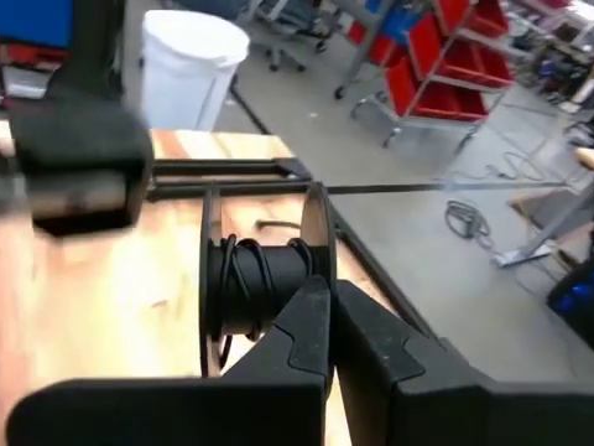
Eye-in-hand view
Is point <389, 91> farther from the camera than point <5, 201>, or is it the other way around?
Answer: point <389, 91>
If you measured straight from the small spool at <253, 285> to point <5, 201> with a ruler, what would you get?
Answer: 7.3 cm
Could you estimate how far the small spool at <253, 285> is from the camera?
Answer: 12.1 cm
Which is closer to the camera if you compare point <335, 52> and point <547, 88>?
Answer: point <335, 52>
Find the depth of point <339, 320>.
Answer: 8.8 cm
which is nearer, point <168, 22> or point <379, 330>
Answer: point <379, 330>
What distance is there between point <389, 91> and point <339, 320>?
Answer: 338.4 cm
